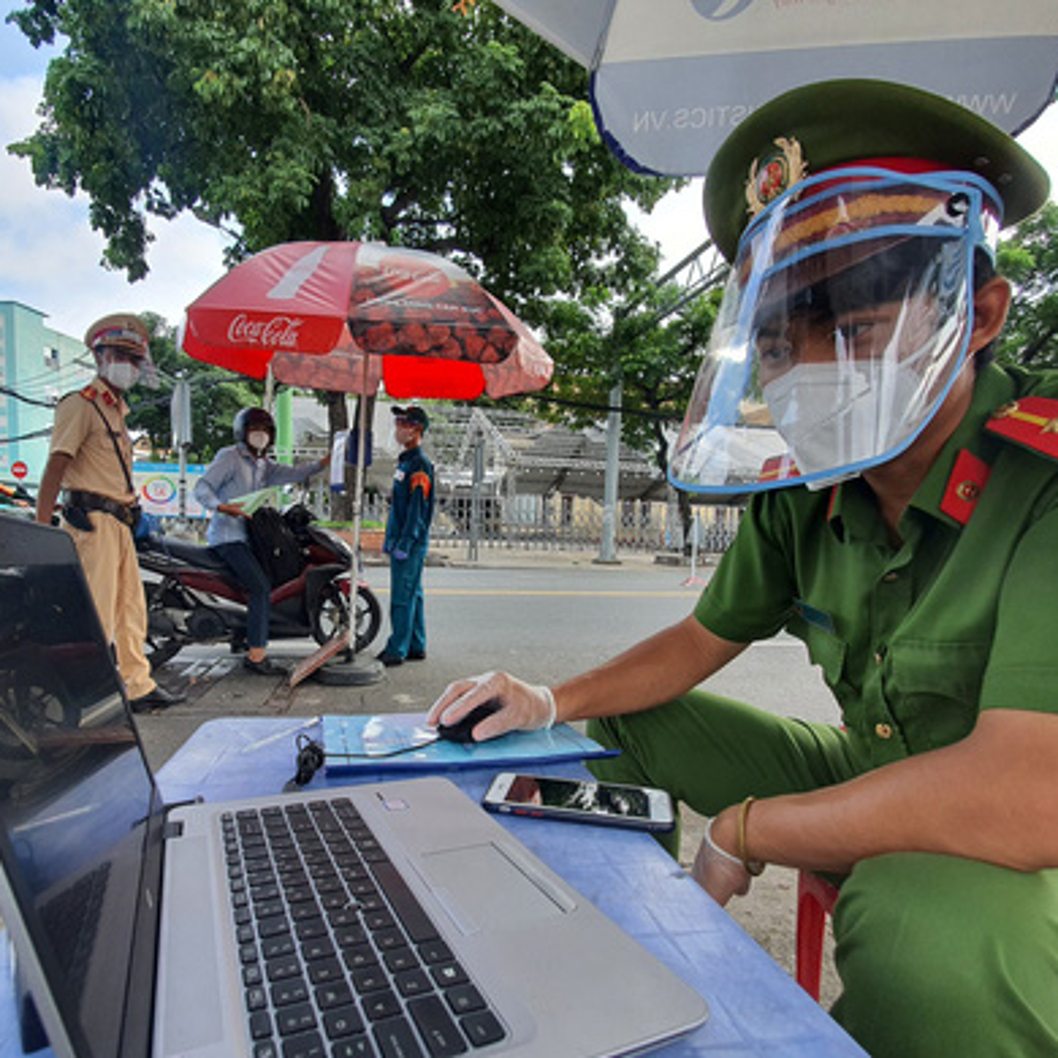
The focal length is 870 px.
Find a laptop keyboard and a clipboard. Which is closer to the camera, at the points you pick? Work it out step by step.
Laptop keyboard: pixel (340, 956), depth ≈ 57.9 cm
Clipboard: pixel (438, 752), depth ≈ 88.7 cm
Depths: 57.9 < 88.7
Closer: laptop keyboard
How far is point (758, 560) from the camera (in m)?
0.967
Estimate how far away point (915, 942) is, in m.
0.626
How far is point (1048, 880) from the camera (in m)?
0.649
